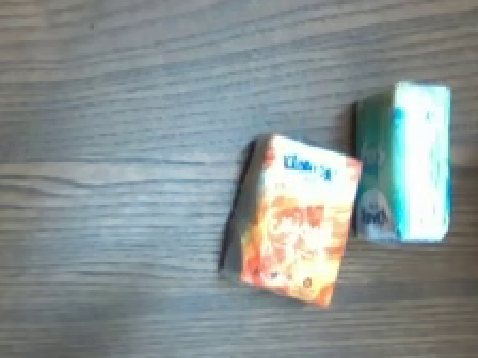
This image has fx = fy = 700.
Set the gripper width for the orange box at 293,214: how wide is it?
55 mm.
